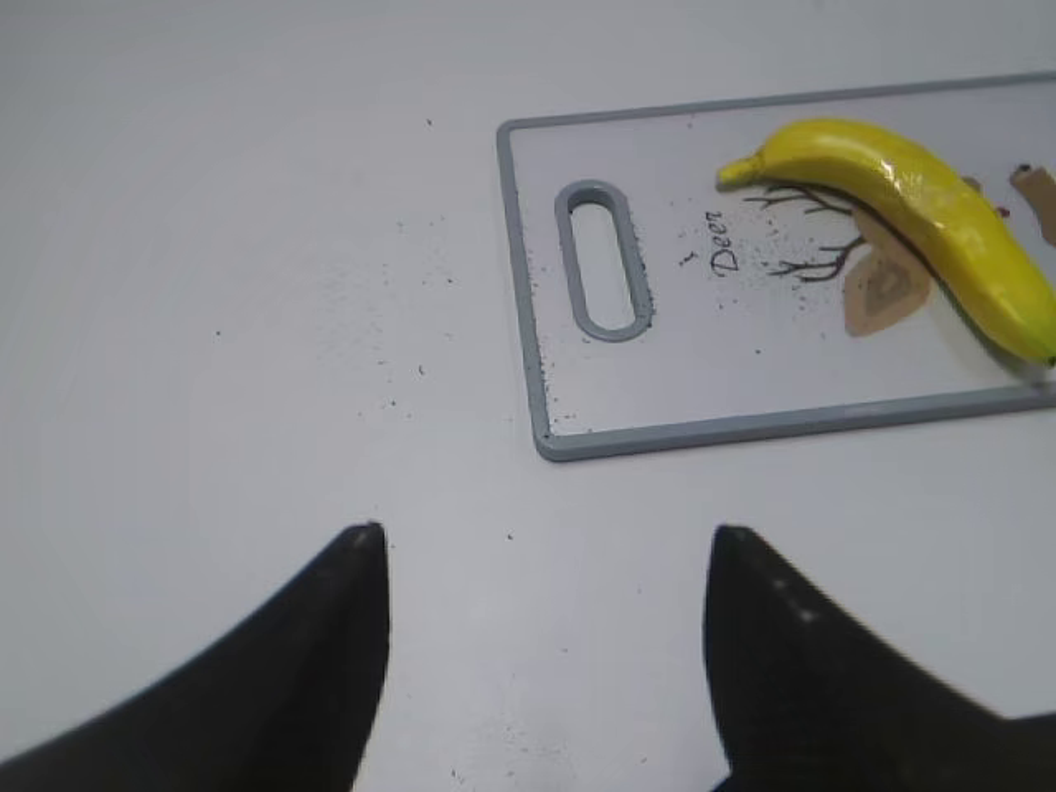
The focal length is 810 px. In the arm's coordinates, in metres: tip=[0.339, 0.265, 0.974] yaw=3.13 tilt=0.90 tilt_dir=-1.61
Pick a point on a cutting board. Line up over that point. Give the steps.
Cutting board: pixel (702, 337)
Where the gripper would land: (523, 757)
Gap right in the picture: about 0.086 m
Gap up in the picture: about 0.187 m
Picture right, in the arm's axes = (cos(yaw), sin(yaw)) = (cos(3.13), sin(3.13)) = (-1.000, 0.012)
Picture up, in the arm's axes = (-sin(yaw), cos(yaw)) = (-0.012, -1.000)
Move = gap right * picture right + gap up * picture up = 0.086 * (-1.000, 0.012) + 0.187 * (-0.012, -1.000) = (-0.088, -0.186) m
New position = tip + move = (0.339, 0.265) + (-0.088, -0.186) = (0.251, 0.079) m
Distance to move = sqrt((-0.088)^2 + (-0.186)^2) = 0.206 m
Lined up before the move (within 0.02 m)? 0.206 >= 0.02, so no
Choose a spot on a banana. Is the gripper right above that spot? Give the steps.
Banana: pixel (855, 157)
Where the gripper would land: (523, 757)
Gap right in the picture: about 0.170 m
Gap up in the picture: about 0.283 m
Picture right, in the arm's axes = (cos(yaw), sin(yaw)) = (cos(3.13), sin(3.13)) = (-1.000, 0.012)
Picture up, in the arm's axes = (-sin(yaw), cos(yaw)) = (-0.012, -1.000)
Move = gap right * picture right + gap up * picture up = 0.170 * (-1.000, 0.012) + 0.283 * (-0.012, -1.000) = (-0.173, -0.281) m
New position = tip + move = (0.339, 0.265) + (-0.173, -0.281) = (0.166, -0.016) m
Distance to move = sqrt((-0.173)^2 + (-0.281)^2) = 0.330 m
Lined up (within 0.02 m)? 0.330 >= 0.02, so no
